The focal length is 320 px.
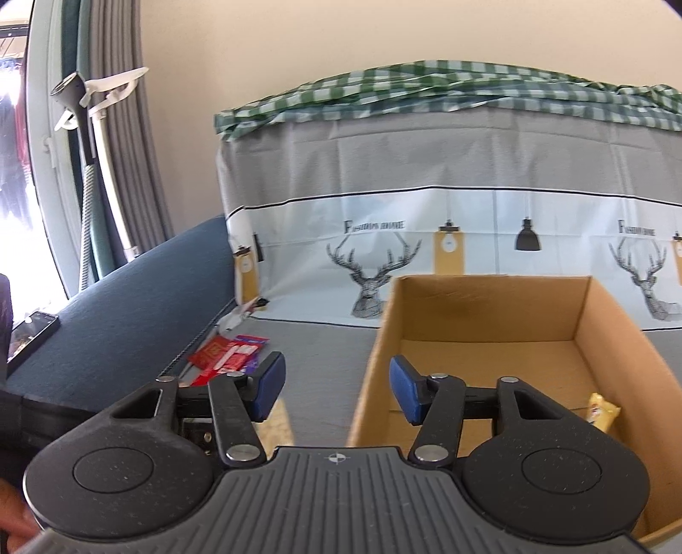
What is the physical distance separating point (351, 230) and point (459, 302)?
0.314 m

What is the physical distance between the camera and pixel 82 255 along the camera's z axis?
0.626 meters

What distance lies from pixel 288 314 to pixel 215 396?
522mm

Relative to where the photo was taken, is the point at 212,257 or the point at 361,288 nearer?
the point at 212,257

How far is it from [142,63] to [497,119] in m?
1.115

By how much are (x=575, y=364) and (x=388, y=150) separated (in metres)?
0.511

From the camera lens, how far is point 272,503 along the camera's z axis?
4.3 centimetres

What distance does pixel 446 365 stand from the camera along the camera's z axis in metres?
0.382

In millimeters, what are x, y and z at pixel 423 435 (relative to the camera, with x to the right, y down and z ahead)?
(19, 33, 64)

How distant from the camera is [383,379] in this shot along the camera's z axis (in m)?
0.292

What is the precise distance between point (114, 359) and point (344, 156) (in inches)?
21.84

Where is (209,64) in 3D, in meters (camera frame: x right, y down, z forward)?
(-0.395, -0.683, 0.747)

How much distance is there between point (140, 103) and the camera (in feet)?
2.620

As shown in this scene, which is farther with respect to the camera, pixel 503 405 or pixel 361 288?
pixel 361 288

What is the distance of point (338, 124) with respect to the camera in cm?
60.7

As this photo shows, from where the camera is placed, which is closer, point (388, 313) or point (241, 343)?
point (388, 313)

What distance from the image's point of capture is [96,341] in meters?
0.312

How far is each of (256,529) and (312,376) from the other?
16.26 inches

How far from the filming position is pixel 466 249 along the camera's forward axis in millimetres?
585

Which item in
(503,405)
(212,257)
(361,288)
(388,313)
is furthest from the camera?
(361,288)

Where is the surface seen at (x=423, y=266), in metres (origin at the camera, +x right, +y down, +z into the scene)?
(0.166, -0.037, 0.606)

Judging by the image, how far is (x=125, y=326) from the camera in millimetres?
358

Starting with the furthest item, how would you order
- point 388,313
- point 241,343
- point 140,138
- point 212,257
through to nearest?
1. point 140,138
2. point 212,257
3. point 241,343
4. point 388,313
